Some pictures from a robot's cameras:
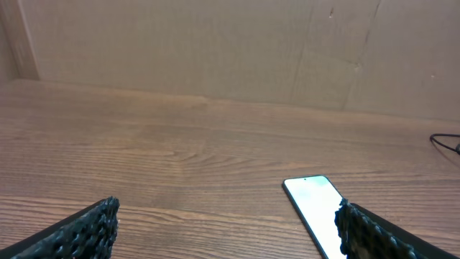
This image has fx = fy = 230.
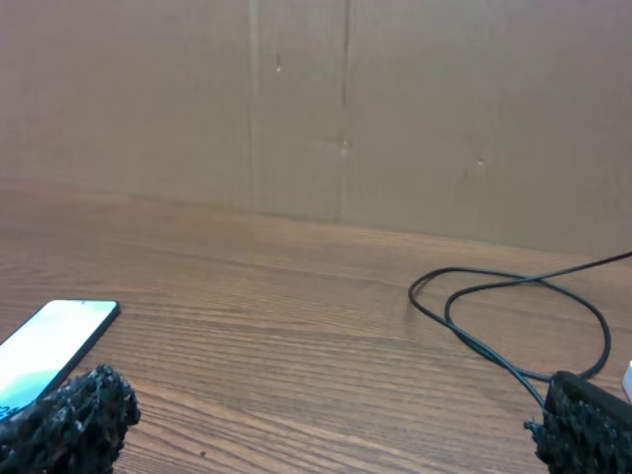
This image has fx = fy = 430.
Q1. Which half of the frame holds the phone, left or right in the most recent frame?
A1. Left.

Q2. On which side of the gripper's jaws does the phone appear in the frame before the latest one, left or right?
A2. Right.

